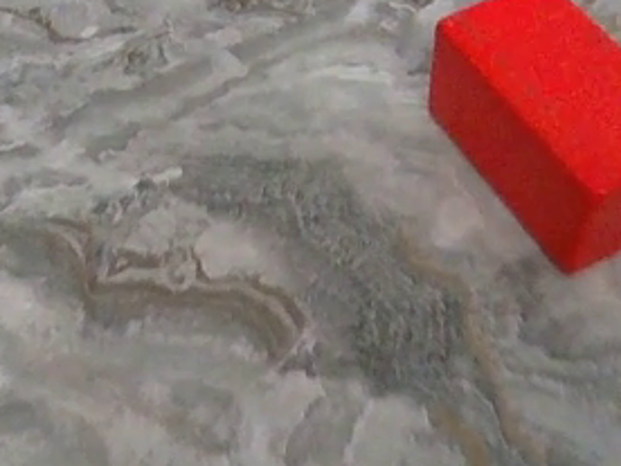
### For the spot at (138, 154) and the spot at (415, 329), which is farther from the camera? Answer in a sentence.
As for the spot at (138, 154) and the spot at (415, 329), the farther away is the spot at (138, 154).

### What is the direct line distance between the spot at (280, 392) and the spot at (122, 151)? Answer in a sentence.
Taking depth into account, the spot at (280, 392) and the spot at (122, 151) are 8.4 centimetres apart.

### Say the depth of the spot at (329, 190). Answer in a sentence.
The distance between the lens and the spot at (329, 190) is 22.3 centimetres.

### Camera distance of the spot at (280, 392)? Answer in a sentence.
The distance from the camera to the spot at (280, 392) is 19.0 centimetres.

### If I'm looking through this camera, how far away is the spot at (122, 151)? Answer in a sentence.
Seen from the camera, the spot at (122, 151) lies at a depth of 23.5 centimetres.

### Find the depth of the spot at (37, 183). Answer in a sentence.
Relative to the camera, the spot at (37, 183) sits at a depth of 22.9 centimetres.

